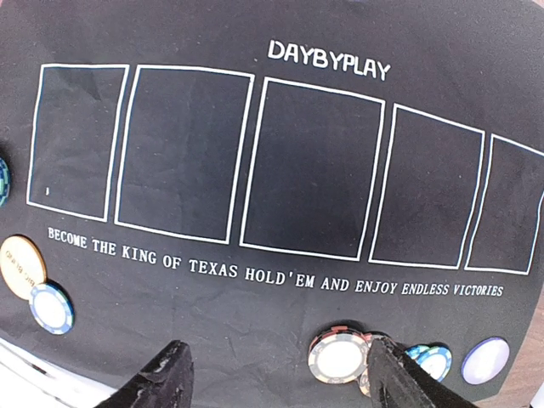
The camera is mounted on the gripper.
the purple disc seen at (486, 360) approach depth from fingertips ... 4.2 centimetres
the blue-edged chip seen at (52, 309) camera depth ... 15.2 centimetres
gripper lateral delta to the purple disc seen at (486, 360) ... Right 17.5 centimetres
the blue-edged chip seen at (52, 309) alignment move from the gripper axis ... Left 15.9 centimetres, down 4.4 centimetres
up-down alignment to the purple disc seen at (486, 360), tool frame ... Down 10.4 centimetres
